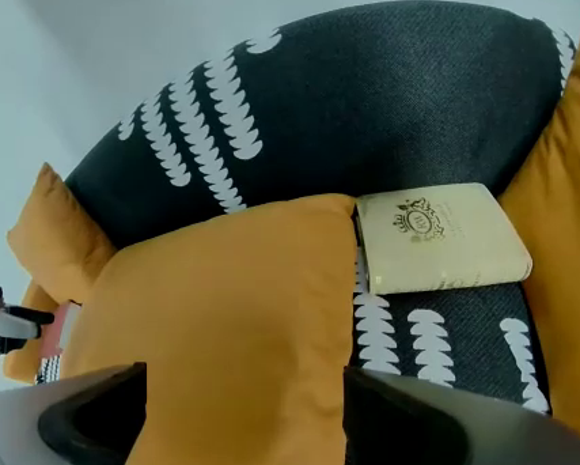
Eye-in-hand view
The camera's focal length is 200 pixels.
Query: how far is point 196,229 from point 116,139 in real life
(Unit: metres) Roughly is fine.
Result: 0.26 m
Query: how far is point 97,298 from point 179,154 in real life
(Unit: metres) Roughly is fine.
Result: 0.30 m
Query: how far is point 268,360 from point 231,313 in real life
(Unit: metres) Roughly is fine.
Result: 0.06 m
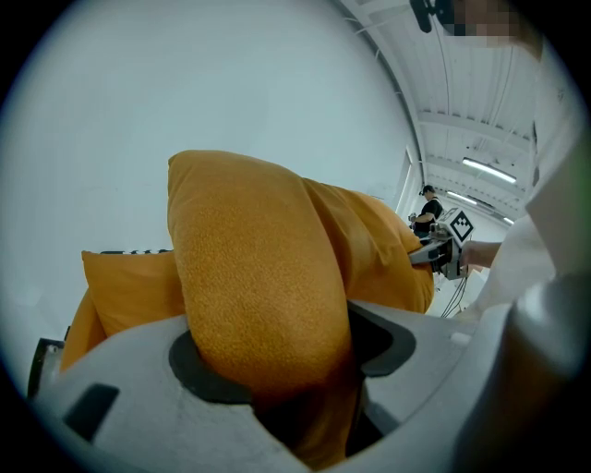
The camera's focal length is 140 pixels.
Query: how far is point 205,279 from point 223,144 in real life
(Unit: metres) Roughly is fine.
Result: 0.69 m
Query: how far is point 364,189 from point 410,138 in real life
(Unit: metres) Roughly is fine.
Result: 2.05 m
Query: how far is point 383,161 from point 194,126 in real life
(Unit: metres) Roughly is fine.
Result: 1.89 m
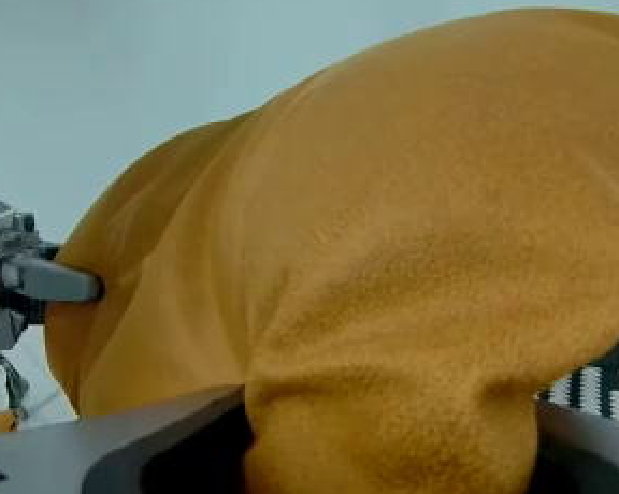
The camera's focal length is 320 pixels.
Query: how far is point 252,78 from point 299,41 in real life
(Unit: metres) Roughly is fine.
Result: 0.19 m
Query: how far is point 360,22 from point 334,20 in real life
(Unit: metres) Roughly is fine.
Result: 0.07 m
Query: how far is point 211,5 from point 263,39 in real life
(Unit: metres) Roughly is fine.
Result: 0.26 m
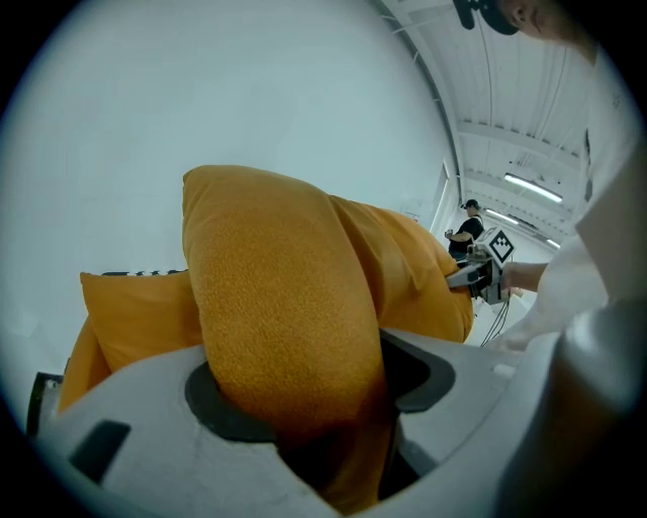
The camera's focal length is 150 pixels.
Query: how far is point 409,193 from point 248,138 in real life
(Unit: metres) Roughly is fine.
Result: 1.59 m
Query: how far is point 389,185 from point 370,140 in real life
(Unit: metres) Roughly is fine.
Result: 0.44 m
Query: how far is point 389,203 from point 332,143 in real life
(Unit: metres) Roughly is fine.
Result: 0.80 m
